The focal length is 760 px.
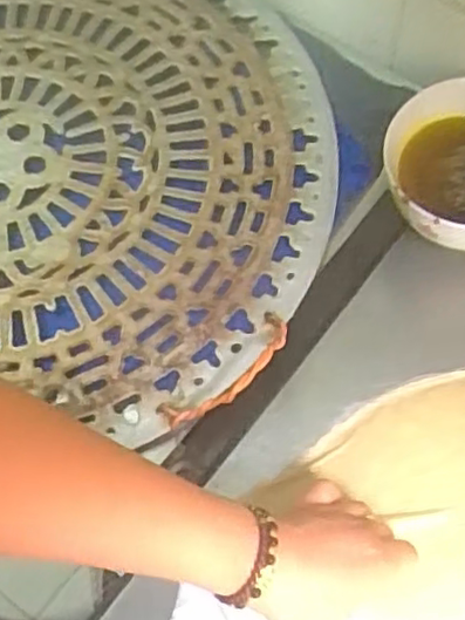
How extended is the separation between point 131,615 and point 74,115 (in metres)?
0.396

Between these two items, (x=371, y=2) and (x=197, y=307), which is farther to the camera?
(x=371, y=2)

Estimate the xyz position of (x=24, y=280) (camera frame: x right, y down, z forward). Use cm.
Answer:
(-15.3, -1.8, 57.6)

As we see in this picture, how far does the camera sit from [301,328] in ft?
1.879

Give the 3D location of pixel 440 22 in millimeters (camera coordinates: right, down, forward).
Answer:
(163, -216, 640)

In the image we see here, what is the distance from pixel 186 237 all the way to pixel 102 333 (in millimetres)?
99

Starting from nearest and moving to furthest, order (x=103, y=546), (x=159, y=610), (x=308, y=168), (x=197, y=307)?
(x=103, y=546) → (x=159, y=610) → (x=197, y=307) → (x=308, y=168)

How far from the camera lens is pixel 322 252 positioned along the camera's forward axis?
0.591m

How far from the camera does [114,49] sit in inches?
26.95

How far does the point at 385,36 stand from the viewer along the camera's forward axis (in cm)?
68.1

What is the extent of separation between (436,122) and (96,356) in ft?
1.056

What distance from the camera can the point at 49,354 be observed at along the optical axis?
1.800 feet

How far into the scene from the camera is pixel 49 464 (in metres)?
0.319

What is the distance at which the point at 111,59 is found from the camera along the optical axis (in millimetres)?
678

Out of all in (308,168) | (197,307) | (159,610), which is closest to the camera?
(159,610)

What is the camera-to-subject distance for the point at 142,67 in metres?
0.674

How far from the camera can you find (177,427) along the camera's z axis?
516mm

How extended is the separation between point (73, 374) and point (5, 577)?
92.2 cm

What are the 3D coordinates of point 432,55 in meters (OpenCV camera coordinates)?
(0.164, -0.200, 0.664)

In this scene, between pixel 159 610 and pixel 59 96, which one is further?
pixel 59 96

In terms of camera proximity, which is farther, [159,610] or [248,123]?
[248,123]

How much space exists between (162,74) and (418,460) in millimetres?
376

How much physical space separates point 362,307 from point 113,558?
0.311 meters
